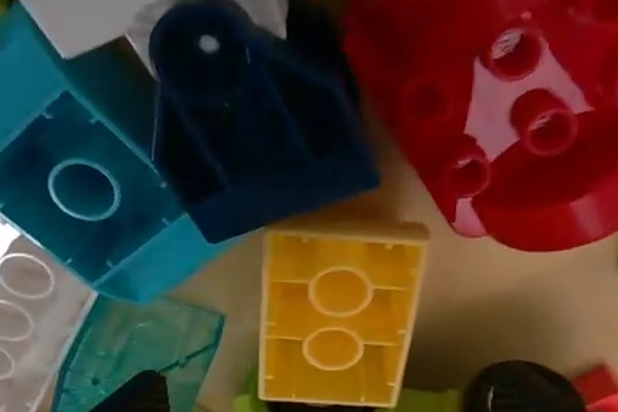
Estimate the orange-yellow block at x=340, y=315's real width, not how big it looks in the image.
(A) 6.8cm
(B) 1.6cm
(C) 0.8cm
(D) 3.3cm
D
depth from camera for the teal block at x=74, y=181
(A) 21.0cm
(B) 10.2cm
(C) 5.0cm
B
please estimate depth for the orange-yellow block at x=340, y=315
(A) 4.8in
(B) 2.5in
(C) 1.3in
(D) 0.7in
A
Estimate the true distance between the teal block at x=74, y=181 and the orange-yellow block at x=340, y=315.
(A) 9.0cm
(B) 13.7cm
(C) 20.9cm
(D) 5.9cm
D
